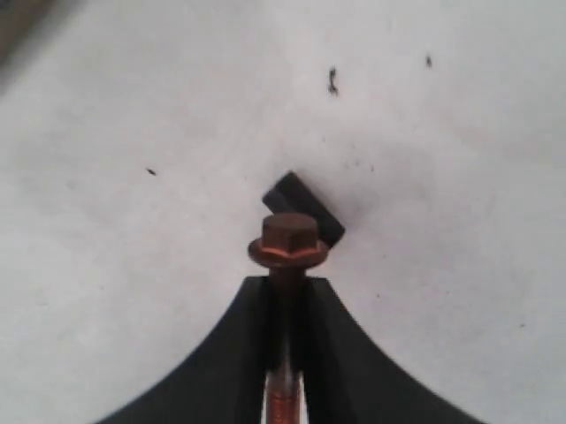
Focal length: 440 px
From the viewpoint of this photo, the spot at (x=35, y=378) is 19 cm away.
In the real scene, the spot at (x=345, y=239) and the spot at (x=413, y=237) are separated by 3 cm, point to point.
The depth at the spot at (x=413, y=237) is 19 cm.
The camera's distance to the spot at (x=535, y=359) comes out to 20 cm.
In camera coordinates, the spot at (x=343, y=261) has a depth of 19 cm.
